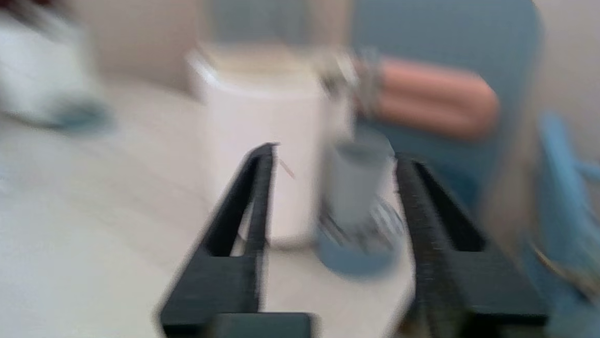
distance camera the cup at (x=354, y=184)
A) 0.248 meters
B) 0.431 meters
C) 0.143 meters
Answer: B
distance from camera to the spot at pixel (x=374, y=235)?
A) 0.474 meters
B) 0.782 meters
C) 1.292 meters
Answer: A
Checking: how far is the spot at pixel (x=341, y=266) from my camera right now?
A) 0.470 meters
B) 0.673 meters
C) 0.963 meters
Answer: A
Depth to the spot at pixel (x=253, y=134), please.
A) 0.213 meters
B) 0.422 meters
C) 0.108 meters
Answer: B
Find which of the spot at pixel (x=278, y=114) and the spot at pixel (x=23, y=261) lies farther from the camera.
A) the spot at pixel (x=278, y=114)
B) the spot at pixel (x=23, y=261)
Answer: B
In terms of distance from the camera, does the spot at pixel (x=350, y=242) exceed the spot at pixel (x=9, y=237)?
A) No
B) Yes
Answer: A
What is the direct line distance between the spot at pixel (x=350, y=242) and the cup at (x=354, y=184)?
A) 0.048 meters
B) 0.160 meters
C) 0.087 meters
D) 0.026 meters
Answer: C
